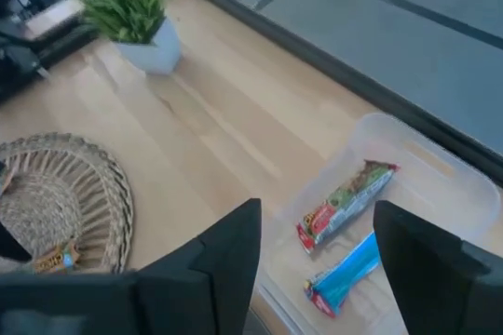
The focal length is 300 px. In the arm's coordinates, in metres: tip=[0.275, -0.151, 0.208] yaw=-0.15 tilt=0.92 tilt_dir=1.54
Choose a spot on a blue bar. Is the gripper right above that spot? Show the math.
Blue bar: at (345, 274)
Spot straight below the gripper: (335, 301)
Error right in the picture ≈ 0.012 m
Error up in the picture ≈ 0.024 m
Picture right, in the arm's axes = (cos(yaw), sin(yaw)) = (cos(-0.15), sin(-0.15)) = (0.989, -0.149)
Picture up, in the arm's axes = (-sin(yaw), cos(yaw)) = (0.149, 0.989)
Move = error right · picture right + error up · picture up = 0.012 · (0.989, -0.149) + 0.024 · (0.149, 0.989) = (0.015, 0.022) m
New position = tip + move = (0.275, -0.151) + (0.015, 0.022) = (0.290, -0.129) m
Length of the move = √(0.015² + 0.022²) = 0.027 m
Lined up (within 0.02 m)? 0.027 ≥ 0.02, so no
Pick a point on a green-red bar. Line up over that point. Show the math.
Green-red bar: at (349, 205)
Spot straight below the gripper: (335, 301)
Error right in the picture ≈ 0.022 m
Error up in the picture ≈ 0.088 m
Picture right, in the arm's axes = (cos(yaw), sin(yaw)) = (cos(-0.15), sin(-0.15)) = (0.989, -0.149)
Picture up, in the arm's axes = (-sin(yaw), cos(yaw)) = (0.149, 0.989)
Move = error right · picture right + error up · picture up = 0.022 · (0.989, -0.149) + 0.088 · (0.149, 0.989) = (0.035, 0.084) m
New position = tip + move = (0.275, -0.151) + (0.035, 0.084) = (0.310, -0.067) m
Length of the move = √(0.035² + 0.084²) = 0.091 m
Lined up before moving (within 0.02 m)? 0.091 ≥ 0.02, so no
